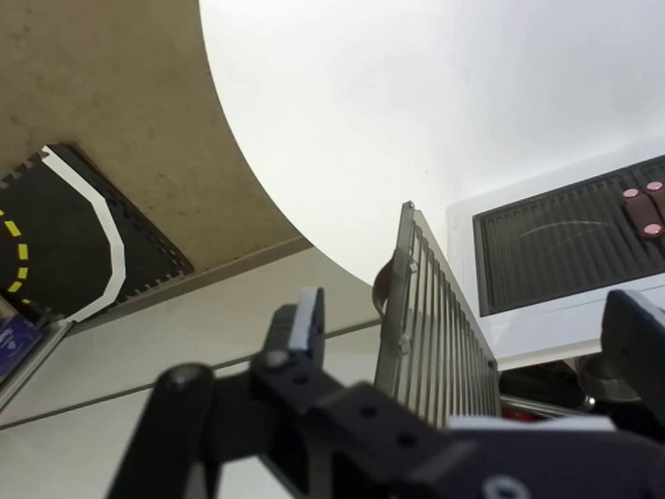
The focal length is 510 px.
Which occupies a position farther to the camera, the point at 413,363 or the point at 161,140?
the point at 161,140

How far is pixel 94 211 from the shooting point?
1.931 metres

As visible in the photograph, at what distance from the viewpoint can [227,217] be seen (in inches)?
74.12

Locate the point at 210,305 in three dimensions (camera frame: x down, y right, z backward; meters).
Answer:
(0.196, -0.426, -1.814)

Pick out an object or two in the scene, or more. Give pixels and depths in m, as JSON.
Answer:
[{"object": "blue box", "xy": [10, 341], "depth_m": 2.202}]

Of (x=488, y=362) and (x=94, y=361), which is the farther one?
(x=94, y=361)

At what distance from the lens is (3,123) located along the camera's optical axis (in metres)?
1.866

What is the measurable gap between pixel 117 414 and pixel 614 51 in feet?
5.326

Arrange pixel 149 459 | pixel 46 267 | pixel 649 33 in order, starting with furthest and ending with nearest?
pixel 46 267
pixel 649 33
pixel 149 459

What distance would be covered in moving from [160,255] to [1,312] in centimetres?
75.3

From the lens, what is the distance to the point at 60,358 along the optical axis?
217.9 cm

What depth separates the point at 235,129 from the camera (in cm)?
75.9

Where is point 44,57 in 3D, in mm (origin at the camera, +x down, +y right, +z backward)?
(-613, -913, -1689)

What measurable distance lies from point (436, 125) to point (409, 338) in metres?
0.468

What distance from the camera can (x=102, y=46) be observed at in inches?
63.92

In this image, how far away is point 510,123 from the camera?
2.169ft

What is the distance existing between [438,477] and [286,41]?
672mm

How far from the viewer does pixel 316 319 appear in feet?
0.459
